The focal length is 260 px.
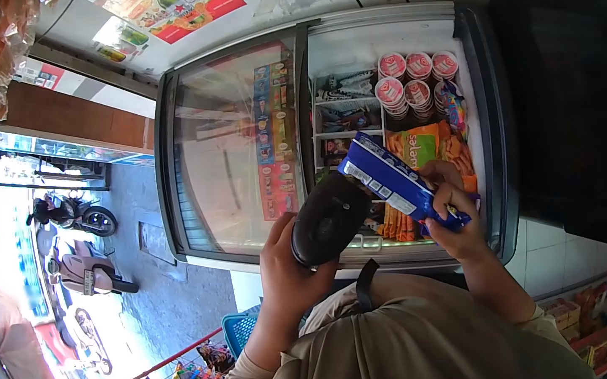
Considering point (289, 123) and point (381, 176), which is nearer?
point (381, 176)

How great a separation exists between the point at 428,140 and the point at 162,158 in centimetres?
80.8

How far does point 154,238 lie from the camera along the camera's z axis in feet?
7.645

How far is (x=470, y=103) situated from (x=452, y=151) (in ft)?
0.465

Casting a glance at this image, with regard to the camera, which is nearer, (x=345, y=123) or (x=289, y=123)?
(x=289, y=123)

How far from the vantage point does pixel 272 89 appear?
1.976ft

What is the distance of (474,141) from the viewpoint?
1.660 ft

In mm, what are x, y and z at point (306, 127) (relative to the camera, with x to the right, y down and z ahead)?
(4, -137, 567)

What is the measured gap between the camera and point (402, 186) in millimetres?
279

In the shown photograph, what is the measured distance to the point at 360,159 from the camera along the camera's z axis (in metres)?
0.289

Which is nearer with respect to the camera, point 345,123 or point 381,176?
point 381,176

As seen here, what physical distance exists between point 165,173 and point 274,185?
0.415m

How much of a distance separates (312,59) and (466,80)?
422mm

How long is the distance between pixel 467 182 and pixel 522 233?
3.081 feet

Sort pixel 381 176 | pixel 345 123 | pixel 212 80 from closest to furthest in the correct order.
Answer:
pixel 381 176
pixel 345 123
pixel 212 80

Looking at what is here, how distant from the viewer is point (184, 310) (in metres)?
2.156

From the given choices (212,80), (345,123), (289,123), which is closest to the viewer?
(289,123)

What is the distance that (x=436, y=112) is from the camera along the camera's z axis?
70.0 cm

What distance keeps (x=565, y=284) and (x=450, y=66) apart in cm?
153.8

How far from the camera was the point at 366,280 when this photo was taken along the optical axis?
41.7cm

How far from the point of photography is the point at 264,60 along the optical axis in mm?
713

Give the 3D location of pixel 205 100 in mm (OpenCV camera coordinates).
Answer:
(-375, -320, 876)

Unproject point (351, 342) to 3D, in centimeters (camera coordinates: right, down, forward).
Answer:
(4.5, 16.5, 24.0)
